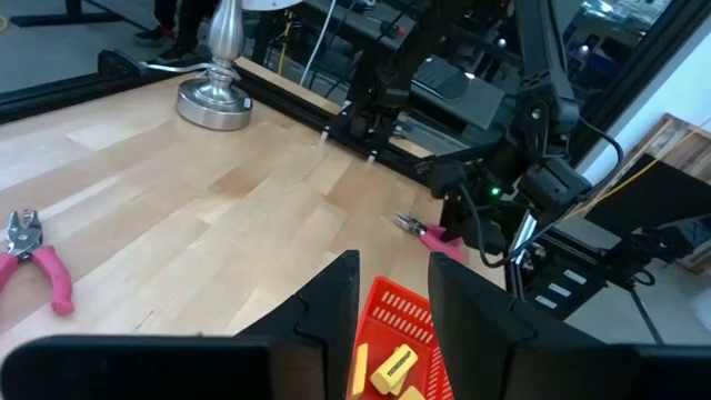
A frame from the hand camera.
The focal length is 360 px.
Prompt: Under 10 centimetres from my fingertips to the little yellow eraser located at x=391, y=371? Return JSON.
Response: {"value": false}

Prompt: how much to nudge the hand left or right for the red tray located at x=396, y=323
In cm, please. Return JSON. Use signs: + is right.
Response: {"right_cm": 3.4}

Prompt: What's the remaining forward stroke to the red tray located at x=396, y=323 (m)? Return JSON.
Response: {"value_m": 0.262}

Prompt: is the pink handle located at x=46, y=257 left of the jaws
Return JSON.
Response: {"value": true}

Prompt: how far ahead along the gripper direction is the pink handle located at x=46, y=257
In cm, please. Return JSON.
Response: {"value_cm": 19.5}

